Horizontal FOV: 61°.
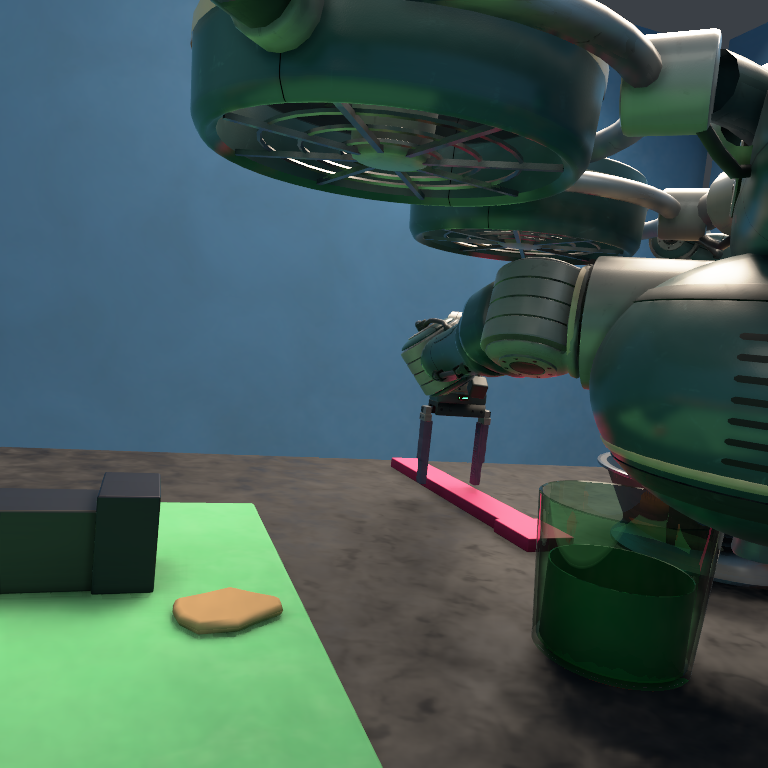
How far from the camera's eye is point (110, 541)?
1.795 ft

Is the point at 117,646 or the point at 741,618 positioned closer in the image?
the point at 117,646

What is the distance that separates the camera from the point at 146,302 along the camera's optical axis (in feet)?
7.50

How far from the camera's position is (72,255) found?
2.19 meters

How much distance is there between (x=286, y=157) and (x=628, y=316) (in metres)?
0.26

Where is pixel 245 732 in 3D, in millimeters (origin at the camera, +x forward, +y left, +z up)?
(389, 82, -206)

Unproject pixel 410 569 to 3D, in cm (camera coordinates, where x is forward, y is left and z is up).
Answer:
(71.2, -2.9, -20.1)

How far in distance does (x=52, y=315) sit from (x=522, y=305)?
206.7 centimetres

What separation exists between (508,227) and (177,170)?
197.3 centimetres

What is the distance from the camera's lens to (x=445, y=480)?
1086 mm

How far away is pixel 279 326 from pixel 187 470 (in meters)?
1.44

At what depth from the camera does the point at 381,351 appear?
8.486 feet

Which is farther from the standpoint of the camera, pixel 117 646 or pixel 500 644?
pixel 500 644

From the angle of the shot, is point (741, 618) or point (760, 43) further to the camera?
point (760, 43)

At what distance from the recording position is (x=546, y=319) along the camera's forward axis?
52.8 cm

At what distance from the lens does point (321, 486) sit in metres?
1.03

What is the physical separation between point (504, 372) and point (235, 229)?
6.355ft

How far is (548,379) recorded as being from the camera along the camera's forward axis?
285.0cm

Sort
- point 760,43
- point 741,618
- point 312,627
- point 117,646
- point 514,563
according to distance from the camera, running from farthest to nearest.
point 760,43 > point 514,563 > point 741,618 > point 312,627 > point 117,646

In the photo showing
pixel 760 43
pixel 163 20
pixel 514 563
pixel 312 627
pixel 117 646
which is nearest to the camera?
pixel 117 646

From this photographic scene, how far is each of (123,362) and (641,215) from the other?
79.64 inches

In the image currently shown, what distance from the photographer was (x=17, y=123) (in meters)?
2.10

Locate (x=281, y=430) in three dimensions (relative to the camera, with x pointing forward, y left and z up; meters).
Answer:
(2.491, 0.389, -0.176)
